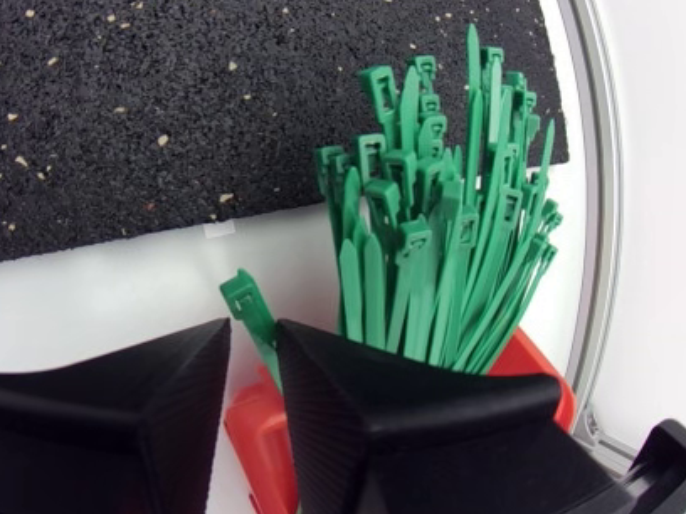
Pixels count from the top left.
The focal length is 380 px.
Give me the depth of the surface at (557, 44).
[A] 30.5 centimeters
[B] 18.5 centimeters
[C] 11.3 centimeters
A
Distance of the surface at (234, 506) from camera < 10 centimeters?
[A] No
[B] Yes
A
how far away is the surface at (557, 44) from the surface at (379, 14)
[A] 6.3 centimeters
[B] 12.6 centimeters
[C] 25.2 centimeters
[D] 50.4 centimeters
C
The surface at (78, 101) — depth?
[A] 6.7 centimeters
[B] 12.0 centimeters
B
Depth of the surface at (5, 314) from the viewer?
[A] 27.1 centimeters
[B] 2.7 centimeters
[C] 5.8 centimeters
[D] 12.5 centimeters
D
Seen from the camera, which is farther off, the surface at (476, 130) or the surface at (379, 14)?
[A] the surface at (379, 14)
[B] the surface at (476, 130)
A
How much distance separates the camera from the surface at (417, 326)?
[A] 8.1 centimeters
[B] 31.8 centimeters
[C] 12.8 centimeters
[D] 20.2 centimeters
C
